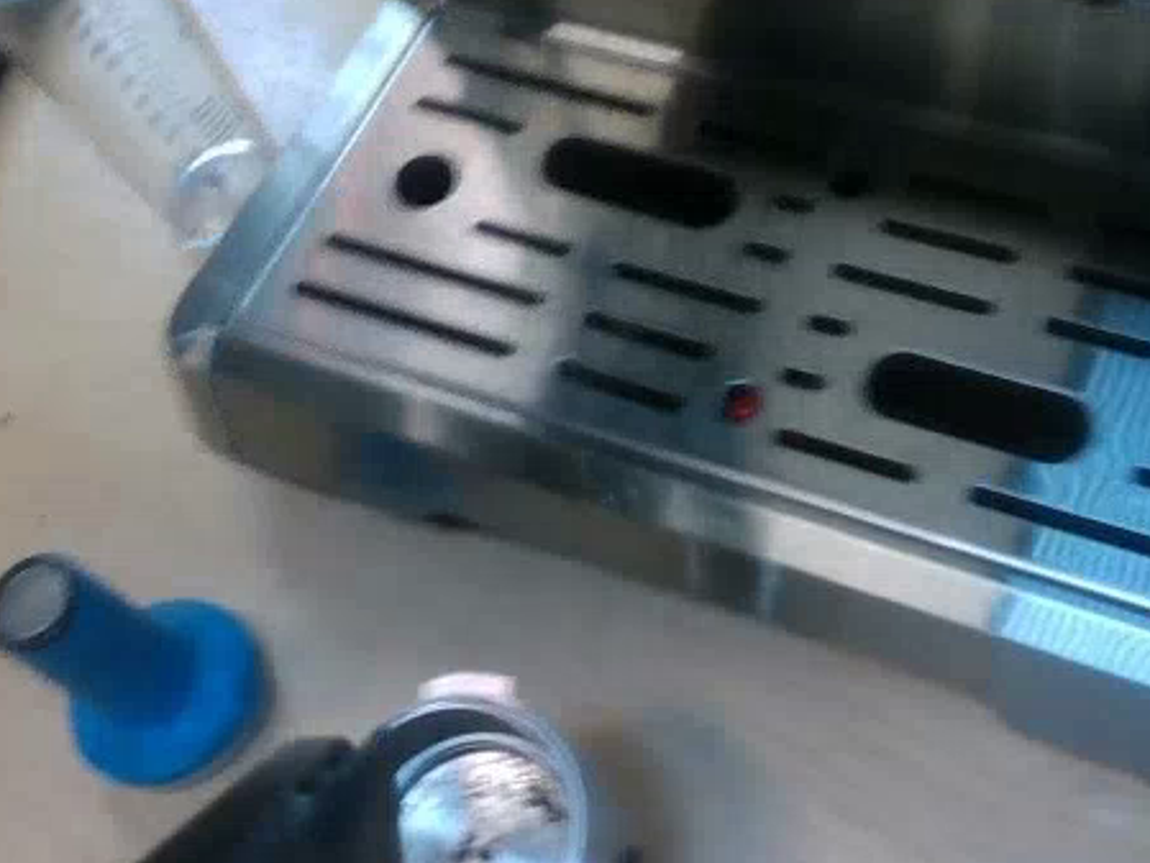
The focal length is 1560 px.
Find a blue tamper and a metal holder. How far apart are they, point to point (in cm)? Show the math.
Blue tamper: pixel (134, 677), depth ≈ 38.8 cm
Metal holder: pixel (493, 830), depth ≈ 34.7 cm
Offset across the image ≈ 10.0 cm
Depth offset = 38.8 − 34.7 = 4.1 cm
Distance = √(offset across the image² + depth offset²) = √(10.0² + 4.1²) = 10.8 cm
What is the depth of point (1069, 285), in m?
0.375
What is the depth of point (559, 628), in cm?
41.6
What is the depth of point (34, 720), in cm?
42.8
